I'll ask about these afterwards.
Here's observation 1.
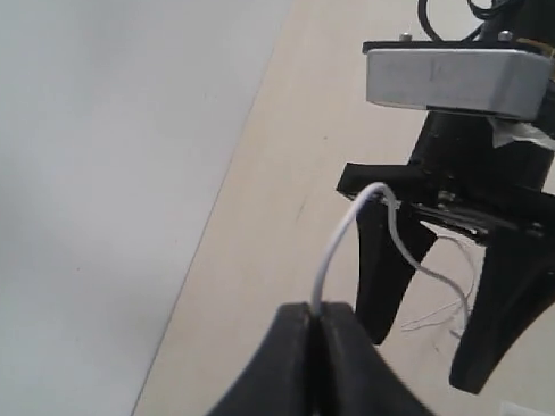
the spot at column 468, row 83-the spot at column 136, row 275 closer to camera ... The spot at column 468, row 83
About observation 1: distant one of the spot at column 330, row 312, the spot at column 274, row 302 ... The spot at column 274, row 302
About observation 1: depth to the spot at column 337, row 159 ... 29 inches
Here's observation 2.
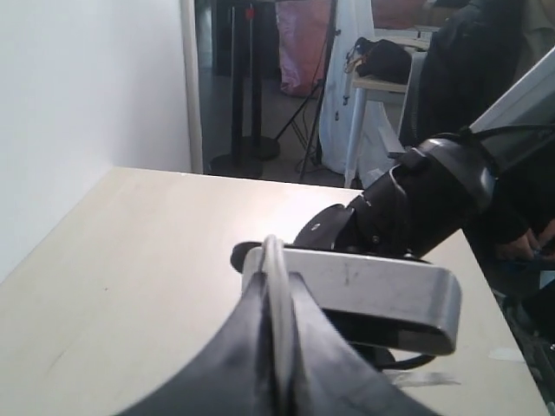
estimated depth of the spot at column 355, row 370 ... 3 inches
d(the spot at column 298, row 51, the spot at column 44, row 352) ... 123 inches
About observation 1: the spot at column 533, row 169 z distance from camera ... 10 inches
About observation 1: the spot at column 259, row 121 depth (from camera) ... 33 inches
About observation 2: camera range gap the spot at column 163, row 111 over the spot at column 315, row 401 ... 43 inches
